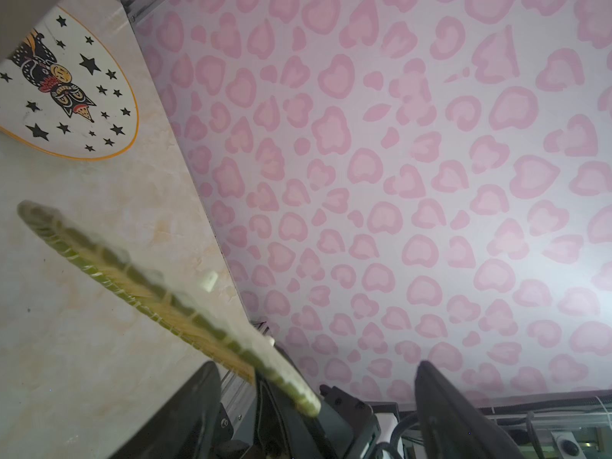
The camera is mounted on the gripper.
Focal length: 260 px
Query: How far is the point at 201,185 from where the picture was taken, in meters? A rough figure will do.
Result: 0.64 m or so.
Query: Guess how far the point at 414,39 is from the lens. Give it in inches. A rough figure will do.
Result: The camera is 17 in from the point at 414,39.
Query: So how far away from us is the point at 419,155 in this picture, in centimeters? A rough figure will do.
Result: I'd estimate 49 cm.
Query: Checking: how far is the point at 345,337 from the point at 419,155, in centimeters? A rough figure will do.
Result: Approximately 43 cm.
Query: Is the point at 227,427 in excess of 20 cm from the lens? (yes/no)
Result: yes
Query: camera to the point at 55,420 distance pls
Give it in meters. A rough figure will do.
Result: Depth: 0.29 m.
